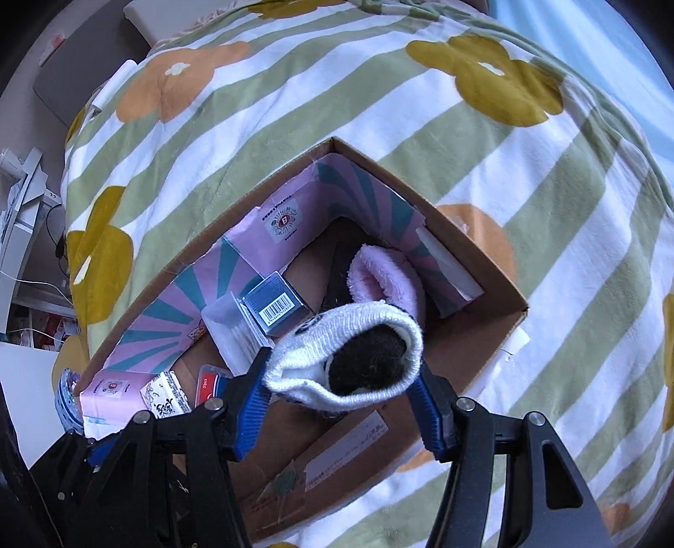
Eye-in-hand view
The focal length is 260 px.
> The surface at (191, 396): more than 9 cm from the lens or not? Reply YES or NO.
YES
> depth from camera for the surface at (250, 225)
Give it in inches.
5.9
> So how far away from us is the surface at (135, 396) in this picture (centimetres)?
18.0
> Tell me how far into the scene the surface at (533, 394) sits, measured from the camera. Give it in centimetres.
17.4
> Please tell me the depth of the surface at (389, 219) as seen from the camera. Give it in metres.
0.164
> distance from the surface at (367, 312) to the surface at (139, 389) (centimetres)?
23.9
